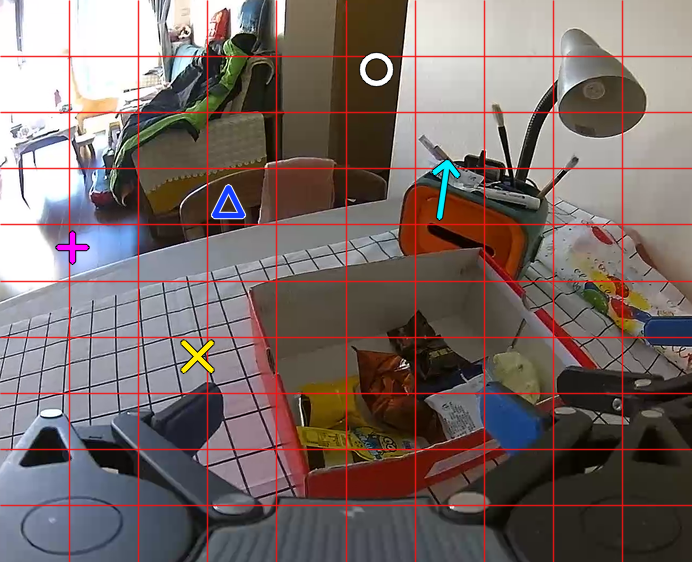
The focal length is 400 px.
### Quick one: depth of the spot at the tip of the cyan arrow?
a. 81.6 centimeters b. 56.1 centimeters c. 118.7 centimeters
b

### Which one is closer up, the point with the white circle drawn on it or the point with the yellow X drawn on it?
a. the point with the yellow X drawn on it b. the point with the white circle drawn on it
a

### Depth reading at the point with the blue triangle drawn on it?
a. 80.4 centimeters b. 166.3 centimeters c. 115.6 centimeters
a

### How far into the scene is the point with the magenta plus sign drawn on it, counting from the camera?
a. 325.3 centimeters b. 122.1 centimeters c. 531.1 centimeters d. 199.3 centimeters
d

